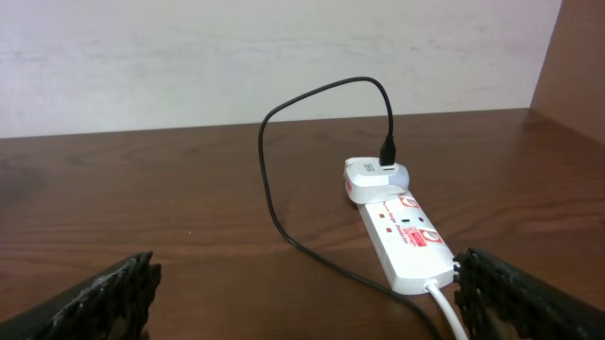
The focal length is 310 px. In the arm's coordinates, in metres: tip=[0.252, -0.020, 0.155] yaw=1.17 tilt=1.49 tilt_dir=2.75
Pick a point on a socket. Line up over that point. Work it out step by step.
Socket: pixel (402, 231)
Spot straight below the gripper: below the image
Offset right in the image ≈ 0.093 m
Offset up in the image ≈ 0.168 m
Image right, in the arm's axes = (cos(yaw), sin(yaw)) = (cos(1.17), sin(1.17)) = (0.390, 0.921)
Image up, in the arm's axes = (-sin(yaw), cos(yaw)) = (-0.921, 0.390)
Move = offset right × image right + offset up × image up = 0.093 × (0.390, 0.921) + 0.168 × (-0.921, 0.390) = (-0.118, 0.151) m
Target = tip + move = (0.252, -0.020) + (-0.118, 0.151) = (0.134, 0.131) m
Distance to move = √((-0.118)² + 0.151²) = 0.192 m
Lined up to begin with (within 0.02 m)? 0.192 ≥ 0.02, so no
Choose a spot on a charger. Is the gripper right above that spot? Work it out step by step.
Charger: pixel (376, 179)
Spot straight below the gripper: below the image
Offset right in the image ≈ 0.077 m
Offset up in the image ≈ 0.223 m
Image right, in the arm's axes = (cos(yaw), sin(yaw)) = (cos(1.17), sin(1.17)) = (0.390, 0.921)
Image up, in the arm's axes = (-sin(yaw), cos(yaw)) = (-0.921, 0.390)
Move = offset right × image right + offset up × image up = 0.077 × (0.390, 0.921) + 0.223 × (-0.921, 0.390) = (-0.175, 0.158) m
Target = tip + move = (0.252, -0.020) + (-0.175, 0.158) = (0.077, 0.138) m
Distance to move = √((-0.175)² + 0.158²) = 0.236 m
Lined up (within 0.02 m)? 0.236 ≥ 0.02, so no
